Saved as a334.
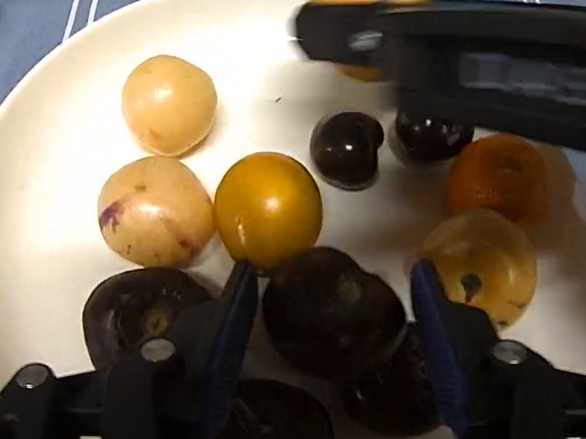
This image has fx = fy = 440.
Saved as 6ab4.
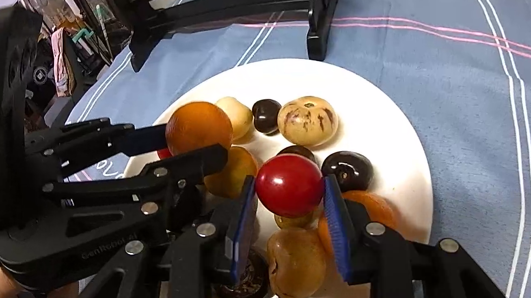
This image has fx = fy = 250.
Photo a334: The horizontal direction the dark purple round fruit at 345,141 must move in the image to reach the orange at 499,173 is right.
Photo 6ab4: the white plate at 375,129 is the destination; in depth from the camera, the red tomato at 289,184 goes farther
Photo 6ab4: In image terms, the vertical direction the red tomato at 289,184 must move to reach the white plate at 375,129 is up.
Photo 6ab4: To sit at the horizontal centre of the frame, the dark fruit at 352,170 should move left.
